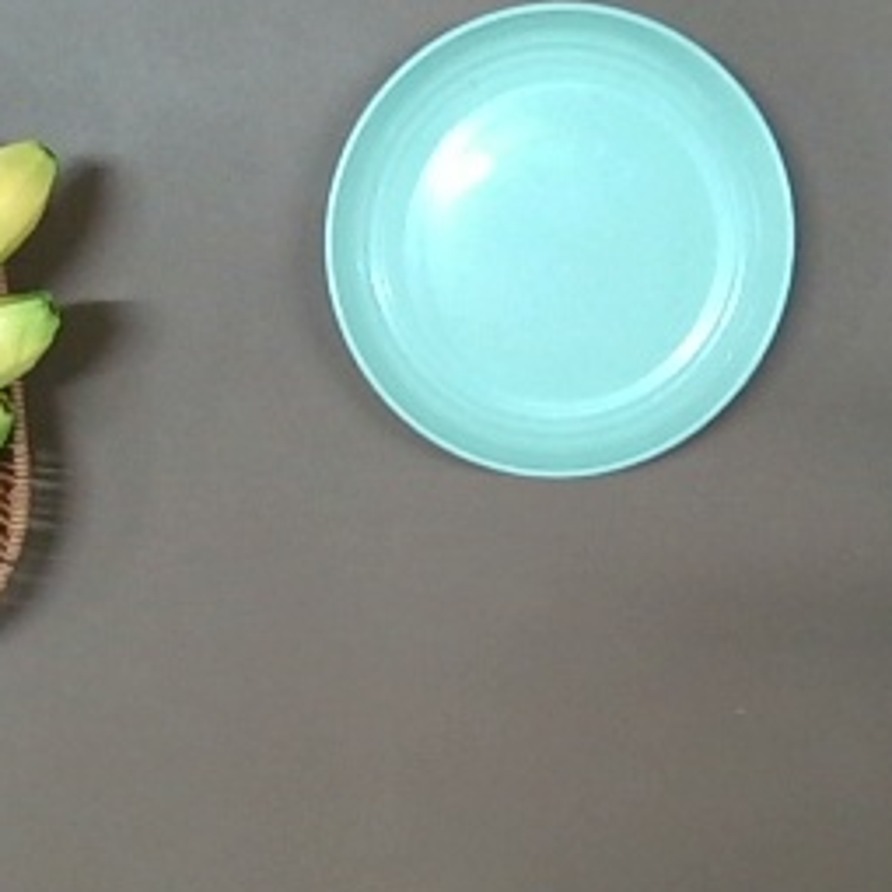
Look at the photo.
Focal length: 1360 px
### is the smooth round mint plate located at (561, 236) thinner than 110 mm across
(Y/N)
N

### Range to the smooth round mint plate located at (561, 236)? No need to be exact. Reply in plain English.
The smooth round mint plate located at (561, 236) has a depth from the camera of 592 mm.

